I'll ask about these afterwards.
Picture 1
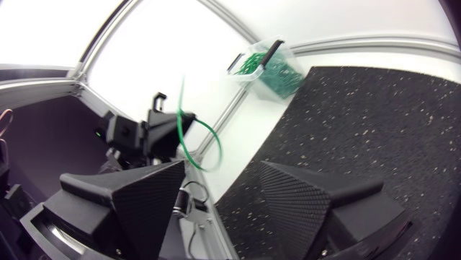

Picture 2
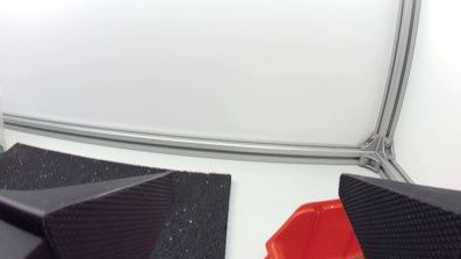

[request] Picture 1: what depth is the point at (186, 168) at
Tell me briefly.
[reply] I'd estimate 80 cm.
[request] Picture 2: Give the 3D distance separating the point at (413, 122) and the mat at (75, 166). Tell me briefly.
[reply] Roughly 75 cm.
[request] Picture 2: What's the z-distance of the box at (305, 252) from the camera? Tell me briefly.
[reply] The box at (305, 252) sits about 32 cm away.
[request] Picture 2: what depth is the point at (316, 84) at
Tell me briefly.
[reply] The depth is 58 cm.
